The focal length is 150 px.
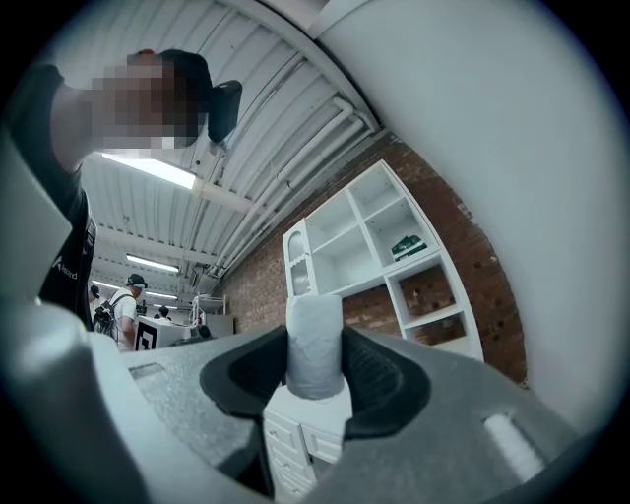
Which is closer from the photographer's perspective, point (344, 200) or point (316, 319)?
point (316, 319)

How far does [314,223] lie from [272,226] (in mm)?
1186

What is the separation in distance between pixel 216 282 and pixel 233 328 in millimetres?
1784

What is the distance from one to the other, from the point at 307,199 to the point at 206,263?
9.457 feet

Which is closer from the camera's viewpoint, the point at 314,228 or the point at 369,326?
the point at 369,326

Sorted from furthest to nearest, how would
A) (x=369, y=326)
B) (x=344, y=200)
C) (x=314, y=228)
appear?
(x=314, y=228) > (x=344, y=200) > (x=369, y=326)

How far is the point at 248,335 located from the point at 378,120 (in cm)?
216.0

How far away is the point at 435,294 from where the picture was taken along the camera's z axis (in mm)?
757

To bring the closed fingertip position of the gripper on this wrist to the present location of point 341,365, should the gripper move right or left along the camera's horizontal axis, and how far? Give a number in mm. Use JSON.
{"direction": "right", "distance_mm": 25}

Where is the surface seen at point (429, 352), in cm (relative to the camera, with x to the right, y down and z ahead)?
(5.7, 5.2, 5.6)

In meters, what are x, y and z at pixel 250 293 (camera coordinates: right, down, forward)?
(-1.124, 0.721, 2.328)

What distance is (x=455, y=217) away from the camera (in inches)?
30.32

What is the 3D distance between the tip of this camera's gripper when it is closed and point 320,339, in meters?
0.016

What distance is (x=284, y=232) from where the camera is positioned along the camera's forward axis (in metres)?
2.055

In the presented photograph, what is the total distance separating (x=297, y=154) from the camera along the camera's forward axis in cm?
136.4

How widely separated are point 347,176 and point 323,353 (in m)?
1.713

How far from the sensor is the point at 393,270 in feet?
2.236

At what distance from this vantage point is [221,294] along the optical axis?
3.421 m

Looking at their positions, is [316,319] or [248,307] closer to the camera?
[316,319]

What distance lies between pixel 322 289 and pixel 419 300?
2.113 ft

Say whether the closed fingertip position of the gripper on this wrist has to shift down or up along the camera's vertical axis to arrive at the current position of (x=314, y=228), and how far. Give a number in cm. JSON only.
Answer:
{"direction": "up", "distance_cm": 24.7}

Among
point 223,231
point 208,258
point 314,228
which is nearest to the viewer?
point 314,228

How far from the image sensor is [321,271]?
1090mm

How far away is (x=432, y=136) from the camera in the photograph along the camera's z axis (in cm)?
63.8

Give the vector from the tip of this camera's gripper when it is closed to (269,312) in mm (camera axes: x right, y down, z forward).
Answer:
(-637, 770, 1748)

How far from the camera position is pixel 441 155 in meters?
0.690

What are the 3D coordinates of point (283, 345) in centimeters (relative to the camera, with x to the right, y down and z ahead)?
(-2.5, 6.8, 9.6)
